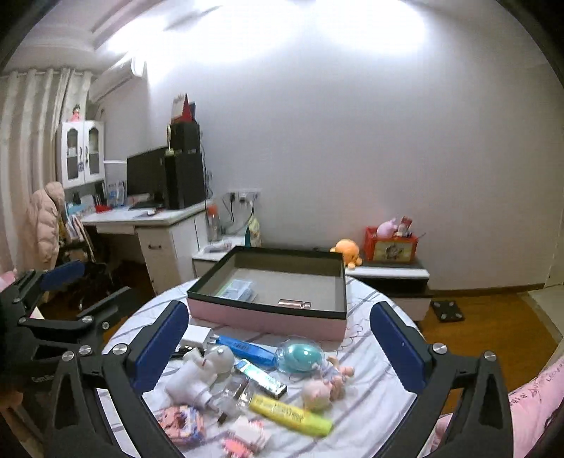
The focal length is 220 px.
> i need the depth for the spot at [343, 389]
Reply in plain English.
Along the camera's viewing axis, the spot at [343, 389] is 221 mm out.
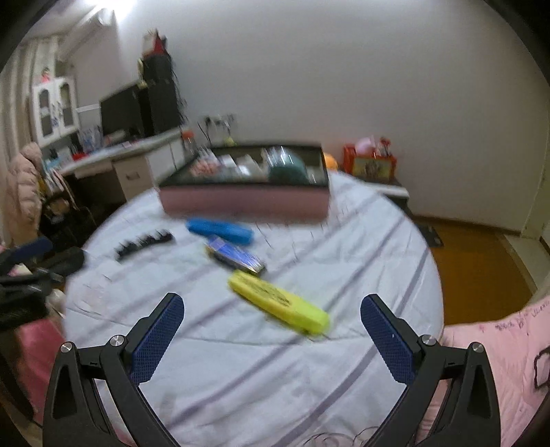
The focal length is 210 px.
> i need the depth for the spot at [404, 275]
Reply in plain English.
Along the camera's viewing axis, the spot at [404, 275] is 196 mm out.
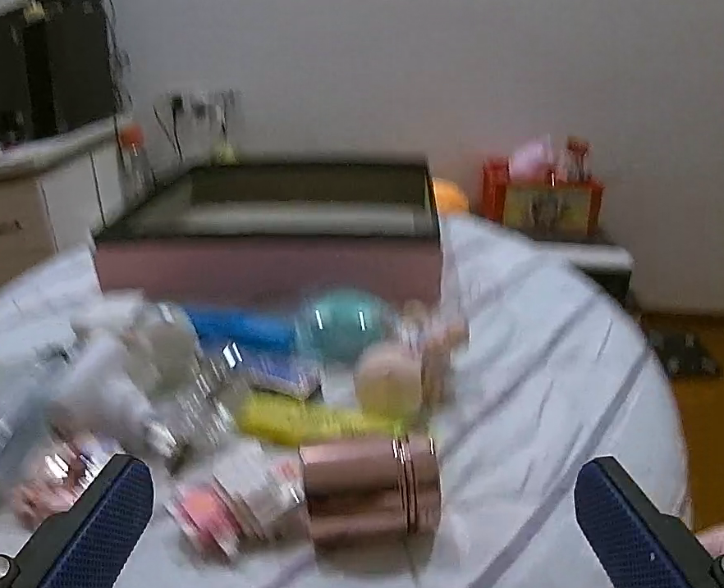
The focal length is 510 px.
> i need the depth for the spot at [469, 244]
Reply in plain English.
Along the camera's viewing axis, the spot at [469, 244] is 460 mm out.
